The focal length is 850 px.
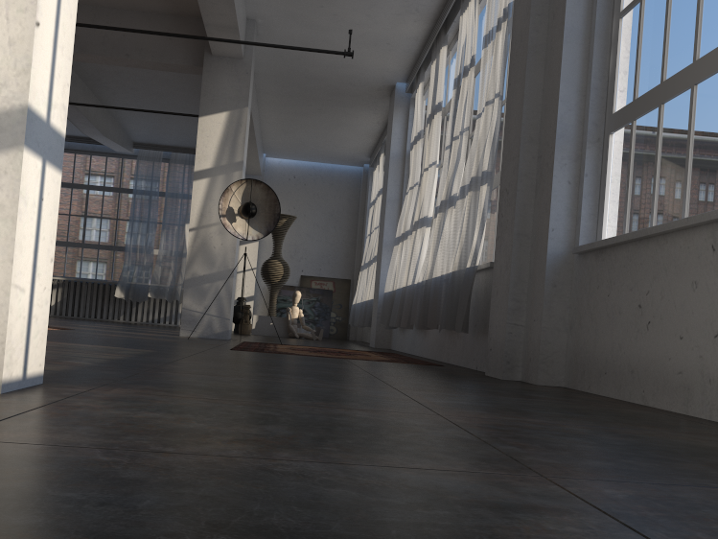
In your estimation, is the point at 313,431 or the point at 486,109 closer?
the point at 313,431

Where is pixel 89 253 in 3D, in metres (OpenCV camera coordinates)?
(-5.99, -0.34, 19.03)

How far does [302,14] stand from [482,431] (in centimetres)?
882

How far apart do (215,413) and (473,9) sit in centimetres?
708

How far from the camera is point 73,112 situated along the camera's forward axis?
14.4 m

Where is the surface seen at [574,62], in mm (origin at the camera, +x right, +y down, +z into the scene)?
(1356, -1298, 5377)

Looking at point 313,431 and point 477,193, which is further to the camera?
point 477,193

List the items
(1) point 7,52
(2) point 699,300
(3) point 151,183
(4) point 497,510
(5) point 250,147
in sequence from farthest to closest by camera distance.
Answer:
(3) point 151,183
(5) point 250,147
(2) point 699,300
(1) point 7,52
(4) point 497,510

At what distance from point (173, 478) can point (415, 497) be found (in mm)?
379

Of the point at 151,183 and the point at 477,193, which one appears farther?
the point at 151,183

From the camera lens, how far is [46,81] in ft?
8.35

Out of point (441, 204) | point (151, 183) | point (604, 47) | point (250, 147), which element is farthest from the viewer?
point (151, 183)

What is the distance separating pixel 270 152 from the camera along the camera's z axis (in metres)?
18.7

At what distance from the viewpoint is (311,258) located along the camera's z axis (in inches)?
767

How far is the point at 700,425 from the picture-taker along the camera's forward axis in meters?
3.12

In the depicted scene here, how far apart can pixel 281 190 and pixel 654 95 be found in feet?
50.4

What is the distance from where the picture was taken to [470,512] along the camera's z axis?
1226mm

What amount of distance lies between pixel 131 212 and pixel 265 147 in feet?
11.2

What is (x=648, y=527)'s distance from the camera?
3.98 ft

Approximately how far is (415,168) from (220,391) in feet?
29.5

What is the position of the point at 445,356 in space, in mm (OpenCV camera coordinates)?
(847, 852, 8280)

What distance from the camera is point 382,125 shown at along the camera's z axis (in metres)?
15.5

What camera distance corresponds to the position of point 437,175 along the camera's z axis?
1014 centimetres
